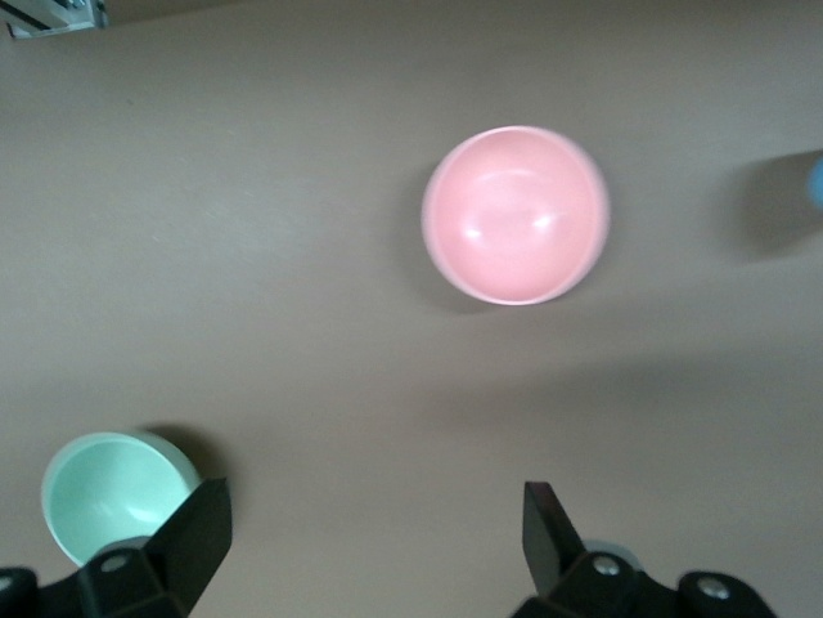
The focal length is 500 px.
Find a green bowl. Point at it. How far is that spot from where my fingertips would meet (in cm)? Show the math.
Where the fingertips would meet: at (381, 492), depth ~ 16.4 cm
Green bowl: at (112, 486), depth ~ 46.4 cm
Ahead = object depth - fingertip depth = 46.4 - 16.4 = 30.0 cm
Right of the fingertips ~ -27.4 cm
Down from the fingertips ~ 10.5 cm
Total distance = sqrt(ahead**2 + right**2 + down**2) = sqrt(30.0**2 + (-27.4)**2 + 10.5**2) = 42.0 cm
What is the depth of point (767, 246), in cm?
42.3
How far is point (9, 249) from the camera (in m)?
0.465
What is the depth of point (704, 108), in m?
0.413
